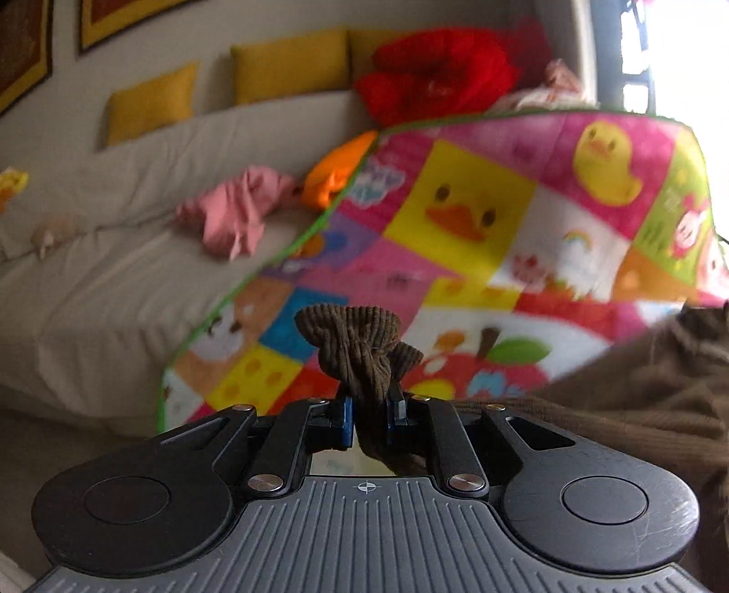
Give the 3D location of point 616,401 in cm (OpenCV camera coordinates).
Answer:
(15.6, 6.2, 16.3)

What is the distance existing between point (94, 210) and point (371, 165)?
3.484ft

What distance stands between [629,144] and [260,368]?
593 mm

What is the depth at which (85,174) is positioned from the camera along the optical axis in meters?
0.91

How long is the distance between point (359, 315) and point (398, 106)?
82.9 cm

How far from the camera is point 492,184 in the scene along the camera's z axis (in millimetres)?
480

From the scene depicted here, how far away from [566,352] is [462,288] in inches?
5.28

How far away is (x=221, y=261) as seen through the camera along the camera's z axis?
561 mm

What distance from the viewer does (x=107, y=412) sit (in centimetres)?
53.6

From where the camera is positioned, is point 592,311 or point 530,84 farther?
point 530,84

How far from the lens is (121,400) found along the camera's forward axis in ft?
1.72

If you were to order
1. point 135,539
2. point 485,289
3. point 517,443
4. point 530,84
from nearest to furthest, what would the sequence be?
point 135,539, point 517,443, point 485,289, point 530,84

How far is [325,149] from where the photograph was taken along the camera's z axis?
2.918 feet

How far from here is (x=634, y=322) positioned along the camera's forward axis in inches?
9.10

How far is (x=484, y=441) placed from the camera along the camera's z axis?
3.32 inches

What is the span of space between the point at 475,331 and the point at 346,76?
97.8 cm

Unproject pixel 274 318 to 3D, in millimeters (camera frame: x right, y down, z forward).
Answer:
(-119, 21, 432)

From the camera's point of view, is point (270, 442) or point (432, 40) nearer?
point (270, 442)

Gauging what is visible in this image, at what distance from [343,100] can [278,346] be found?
0.78 metres

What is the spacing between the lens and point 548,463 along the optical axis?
0.06 metres

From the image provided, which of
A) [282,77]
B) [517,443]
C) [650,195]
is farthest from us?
[282,77]

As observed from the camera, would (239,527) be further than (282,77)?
No

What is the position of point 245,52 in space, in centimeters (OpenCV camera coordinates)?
(-39.4, -81.8, 84.9)
